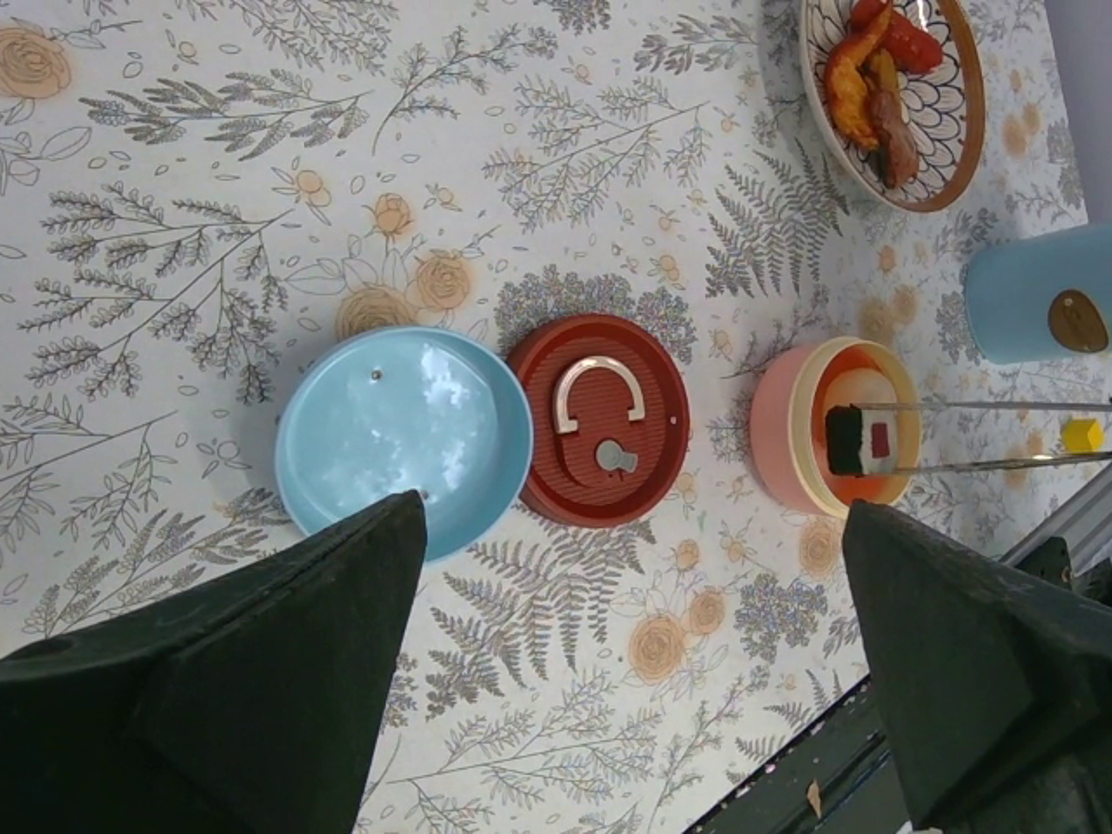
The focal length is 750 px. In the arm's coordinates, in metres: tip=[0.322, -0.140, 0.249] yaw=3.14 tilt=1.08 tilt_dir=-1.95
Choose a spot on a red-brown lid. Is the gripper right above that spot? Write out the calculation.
Red-brown lid: at (588, 355)
Where the gripper would land: (346, 499)
Offset right in the picture ~ 0.117 m
Offset up in the picture ~ 0.076 m
Picture right, in the arm's axes = (cos(yaw), sin(yaw)) = (cos(3.14), sin(3.14)) = (-1.000, 0.002)
Picture up, in the arm's axes = (-sin(yaw), cos(yaw)) = (-0.002, -1.000)
Move = offset right * picture right + offset up * picture up = 0.117 * (-1.000, 0.002) + 0.076 * (-0.002, -1.000) = (-0.117, -0.076) m
Target = tip + move = (0.322, -0.140) + (-0.117, -0.076) = (0.205, -0.216) m
Distance to move = sqrt((-0.117)**2 + (-0.076)**2) = 0.140 m
Lined up (within 0.02 m)? 0.140 >= 0.02, so no
